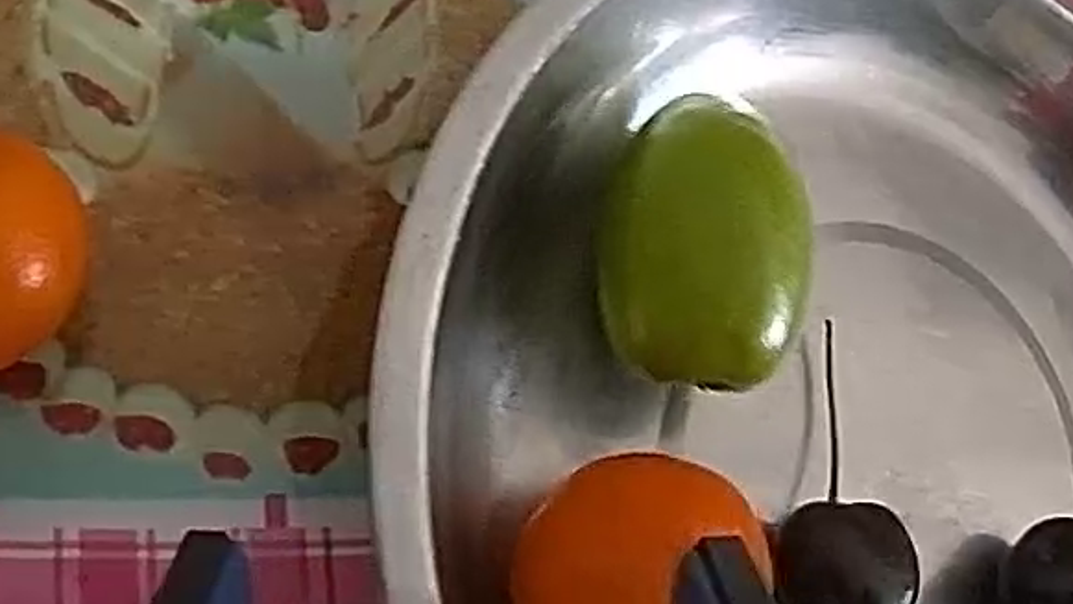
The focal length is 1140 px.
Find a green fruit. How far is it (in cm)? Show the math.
Position in the image: (704, 231)
Edge pixels: (700, 384), (710, 96)
Span in the image = sqrt((710 - 700)**2 + (384 - 96)**2) = 288 px
True span ~ 4.8 cm
Distance = focal length * true span / span in the image = 1140 * 4.8 / 288 = 19.0 cm
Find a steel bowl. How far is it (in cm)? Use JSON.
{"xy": [1053, 305], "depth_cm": 23.9}
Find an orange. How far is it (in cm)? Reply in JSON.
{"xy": [601, 547], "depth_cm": 15.7}
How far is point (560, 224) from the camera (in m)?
0.19
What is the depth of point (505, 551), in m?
0.18
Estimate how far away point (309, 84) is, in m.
0.20
